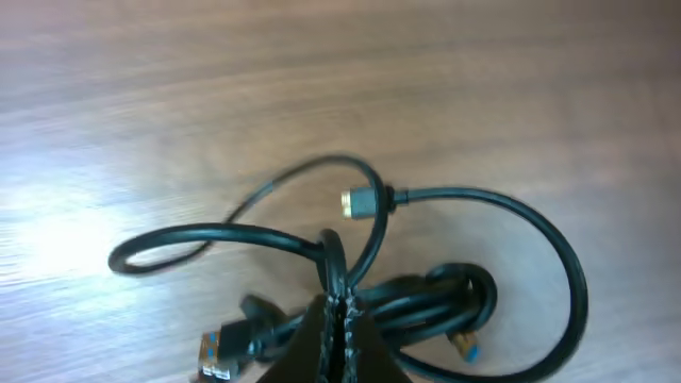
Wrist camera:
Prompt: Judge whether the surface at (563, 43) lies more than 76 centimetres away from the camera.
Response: no

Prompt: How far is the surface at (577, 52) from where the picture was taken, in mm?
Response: 352 millimetres

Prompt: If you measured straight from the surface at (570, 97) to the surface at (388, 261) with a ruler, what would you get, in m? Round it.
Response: 0.25 metres

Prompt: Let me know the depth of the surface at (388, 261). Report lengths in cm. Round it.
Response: 28 centimetres

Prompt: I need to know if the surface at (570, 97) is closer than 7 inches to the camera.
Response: no

